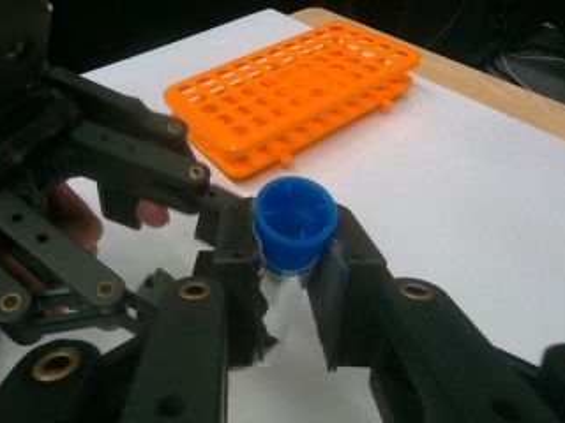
est. distance the surface at (560, 247) to the surface at (511, 240) (cm): 3.2
point-to-point distance the surface at (18, 228)–the surface at (405, 222) (cm): 26.7
distance from the surface at (62, 263) to the surface at (546, 309) (cm): 28.6
the surface at (511, 240) range from camera (cm): 30.3
the surface at (368, 46) observed depth (cm): 41.6
